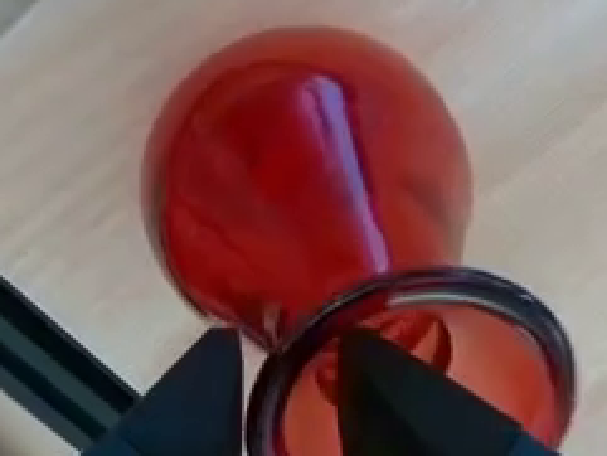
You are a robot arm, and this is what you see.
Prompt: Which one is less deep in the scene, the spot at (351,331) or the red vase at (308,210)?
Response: The spot at (351,331) is closer to the camera.

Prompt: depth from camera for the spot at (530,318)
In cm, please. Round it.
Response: 11 centimeters.

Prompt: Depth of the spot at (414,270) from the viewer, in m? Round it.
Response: 0.11 meters from the camera.

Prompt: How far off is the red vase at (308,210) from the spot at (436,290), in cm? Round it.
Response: Straight line: 3 centimeters.

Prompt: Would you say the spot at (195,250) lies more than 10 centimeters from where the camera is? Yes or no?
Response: Yes

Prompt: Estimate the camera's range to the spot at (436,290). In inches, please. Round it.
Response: Its depth is about 4 inches.

